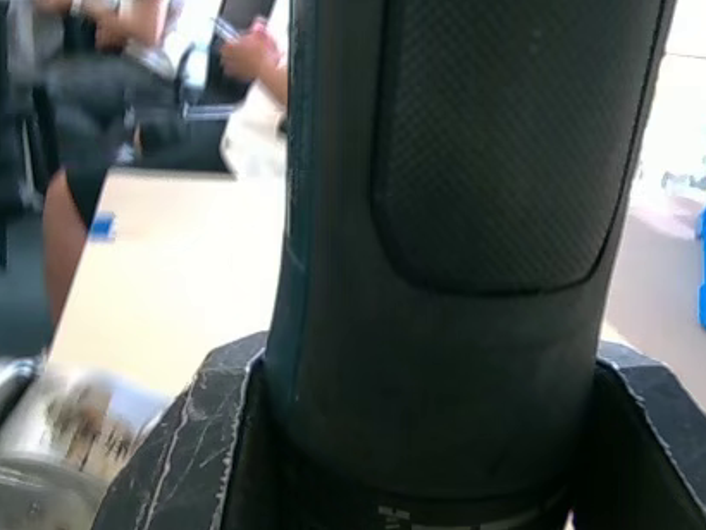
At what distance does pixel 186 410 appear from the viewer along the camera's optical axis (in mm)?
72

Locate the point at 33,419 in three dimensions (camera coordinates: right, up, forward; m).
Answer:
(-0.130, -0.063, 0.276)

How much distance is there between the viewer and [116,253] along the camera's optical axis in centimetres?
53.7

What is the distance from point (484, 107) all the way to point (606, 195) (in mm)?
15

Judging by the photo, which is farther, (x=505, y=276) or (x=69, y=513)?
(x=69, y=513)

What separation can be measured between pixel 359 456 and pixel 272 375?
0.043 ft

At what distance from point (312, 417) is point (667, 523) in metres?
0.036

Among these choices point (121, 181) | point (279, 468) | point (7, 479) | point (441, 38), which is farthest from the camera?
point (121, 181)

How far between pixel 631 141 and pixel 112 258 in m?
0.511

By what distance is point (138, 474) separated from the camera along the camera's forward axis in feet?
0.214

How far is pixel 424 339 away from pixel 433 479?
0.017 metres

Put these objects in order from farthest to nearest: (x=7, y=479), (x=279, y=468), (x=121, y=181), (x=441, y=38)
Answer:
1. (x=121, y=181)
2. (x=7, y=479)
3. (x=279, y=468)
4. (x=441, y=38)

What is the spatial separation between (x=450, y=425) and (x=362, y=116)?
0.105ft

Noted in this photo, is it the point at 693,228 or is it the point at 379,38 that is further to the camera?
the point at 693,228

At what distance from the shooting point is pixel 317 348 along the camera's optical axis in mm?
69

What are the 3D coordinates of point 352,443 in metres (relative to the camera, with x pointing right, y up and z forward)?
(0.000, -0.019, 0.071)

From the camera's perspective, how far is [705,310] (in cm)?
52.4

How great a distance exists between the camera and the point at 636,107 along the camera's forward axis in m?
0.061

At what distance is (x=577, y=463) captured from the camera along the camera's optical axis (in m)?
0.077

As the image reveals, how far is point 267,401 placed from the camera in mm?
77

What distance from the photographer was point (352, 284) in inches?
2.54

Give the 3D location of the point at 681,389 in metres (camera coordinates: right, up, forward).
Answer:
(0.035, -0.013, 0.072)

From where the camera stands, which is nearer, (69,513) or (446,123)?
(446,123)
